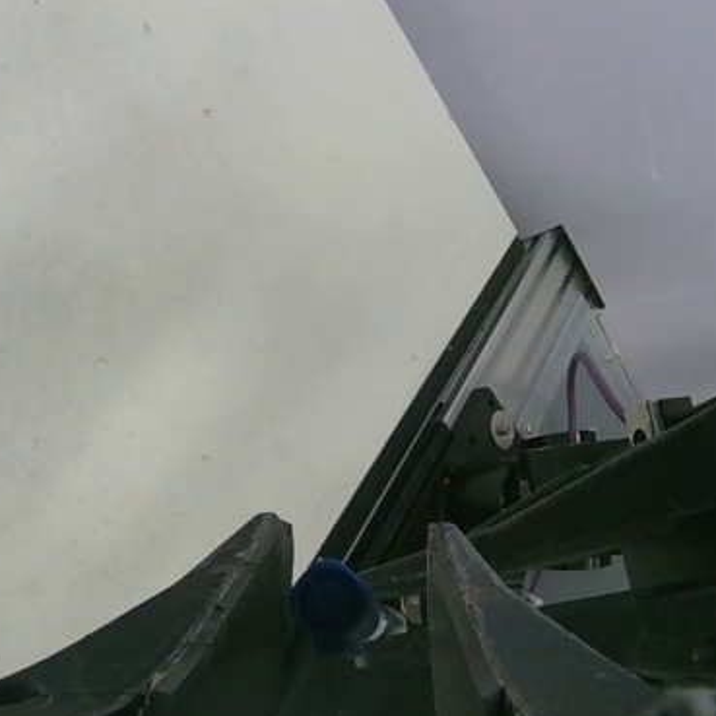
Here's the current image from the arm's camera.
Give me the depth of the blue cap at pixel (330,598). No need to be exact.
about 0.13 metres

